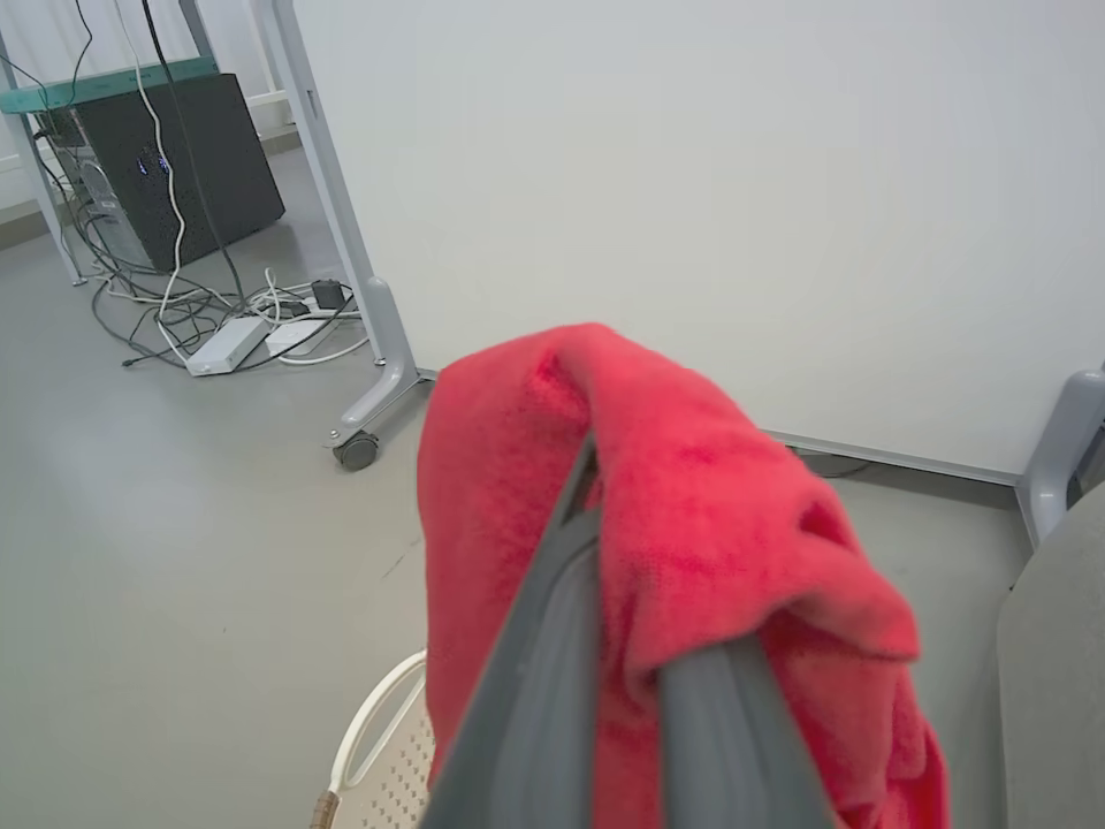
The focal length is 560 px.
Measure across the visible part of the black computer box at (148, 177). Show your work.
Actual size: about 53.5 cm
Endpoints: (80, 201), (258, 139)
Apparent size = sqrt((258 - 80)^2 + (201 - 139)^2) = 188 px
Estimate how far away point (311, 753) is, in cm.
54.7
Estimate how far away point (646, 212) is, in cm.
66.9
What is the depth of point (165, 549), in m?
0.77
